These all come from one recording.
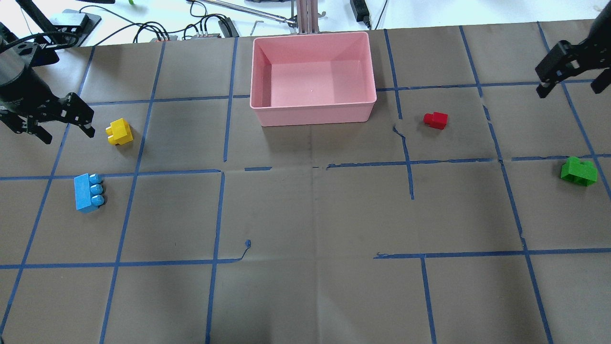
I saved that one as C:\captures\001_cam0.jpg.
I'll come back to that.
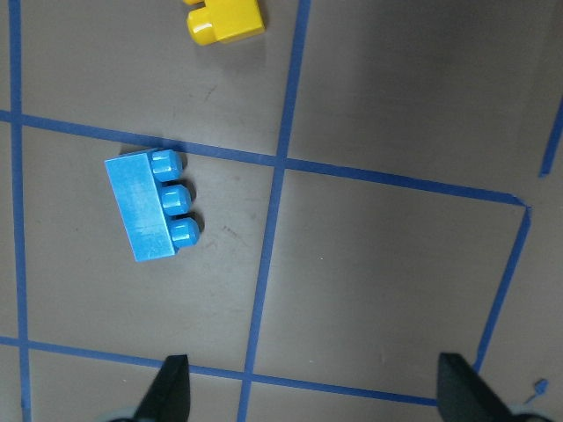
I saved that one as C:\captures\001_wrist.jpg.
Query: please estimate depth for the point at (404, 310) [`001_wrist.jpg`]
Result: 41.9 cm from the camera.
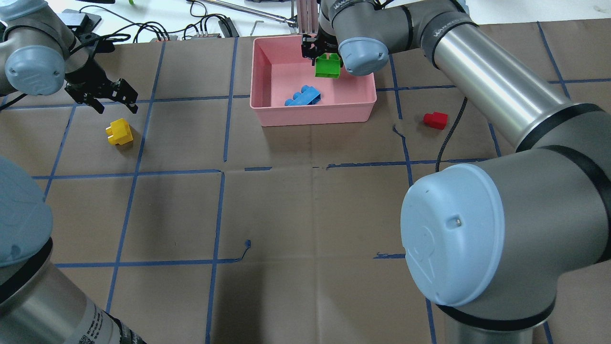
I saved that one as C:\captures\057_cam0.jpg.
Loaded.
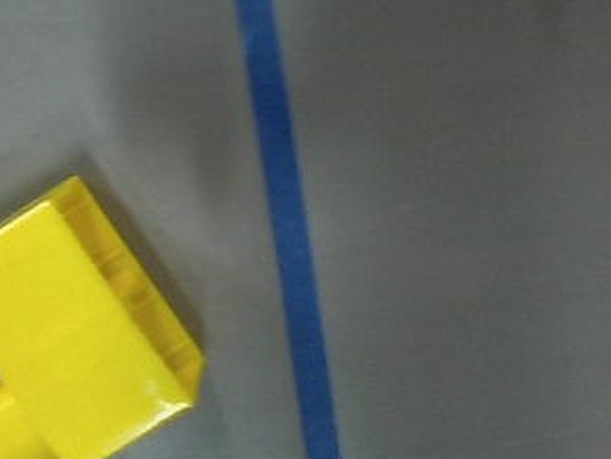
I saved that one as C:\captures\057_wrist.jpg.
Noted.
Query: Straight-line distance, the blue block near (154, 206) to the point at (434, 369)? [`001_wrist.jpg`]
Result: Somewhere around 33.6 cm.
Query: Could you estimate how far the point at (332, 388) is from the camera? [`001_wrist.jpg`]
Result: The point at (332, 388) sits about 44.8 cm away.
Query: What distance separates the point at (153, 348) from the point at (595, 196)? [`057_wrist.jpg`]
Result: roughly 12.6 cm
